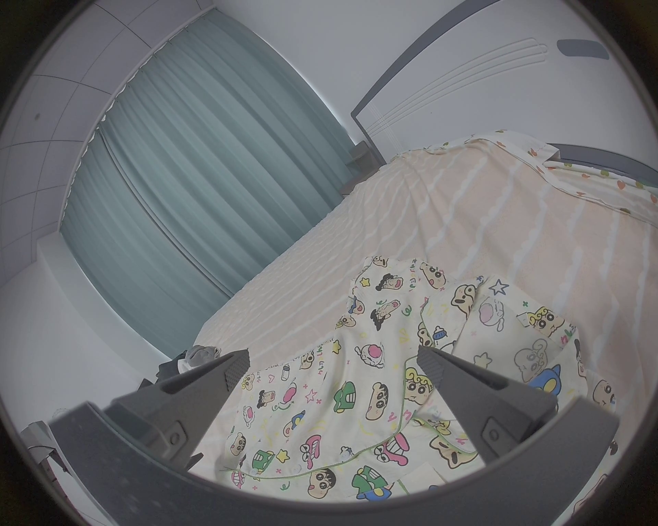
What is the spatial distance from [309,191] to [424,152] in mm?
1048

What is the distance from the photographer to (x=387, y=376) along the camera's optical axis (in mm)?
208

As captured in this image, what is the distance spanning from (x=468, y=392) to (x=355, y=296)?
306mm

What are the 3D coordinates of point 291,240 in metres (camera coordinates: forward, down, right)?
(1.532, -0.196, -0.316)

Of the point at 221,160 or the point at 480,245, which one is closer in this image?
the point at 480,245

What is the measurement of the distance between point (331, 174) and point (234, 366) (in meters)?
1.61

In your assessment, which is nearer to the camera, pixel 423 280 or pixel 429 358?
pixel 429 358

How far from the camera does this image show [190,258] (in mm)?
1393

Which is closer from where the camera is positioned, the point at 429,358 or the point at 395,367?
the point at 429,358

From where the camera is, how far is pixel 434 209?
330mm

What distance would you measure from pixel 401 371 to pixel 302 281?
0.51 m

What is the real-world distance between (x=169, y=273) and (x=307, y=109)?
198.2cm

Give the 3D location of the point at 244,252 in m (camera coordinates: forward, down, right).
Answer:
(1.488, -0.093, -0.743)

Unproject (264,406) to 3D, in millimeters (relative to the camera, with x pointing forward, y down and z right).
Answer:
(301, 303, -135)

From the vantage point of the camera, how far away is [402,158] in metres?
0.64

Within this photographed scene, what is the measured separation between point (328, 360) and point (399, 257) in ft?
0.85

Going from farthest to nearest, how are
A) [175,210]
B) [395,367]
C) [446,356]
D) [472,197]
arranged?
[175,210] → [472,197] → [395,367] → [446,356]

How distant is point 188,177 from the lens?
1.16 m

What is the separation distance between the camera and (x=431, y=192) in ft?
1.12

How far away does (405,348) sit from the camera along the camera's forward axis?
8.66 inches

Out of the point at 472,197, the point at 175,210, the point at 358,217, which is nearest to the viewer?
the point at 472,197

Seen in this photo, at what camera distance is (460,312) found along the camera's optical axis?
19.6 cm

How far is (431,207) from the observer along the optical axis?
337 millimetres
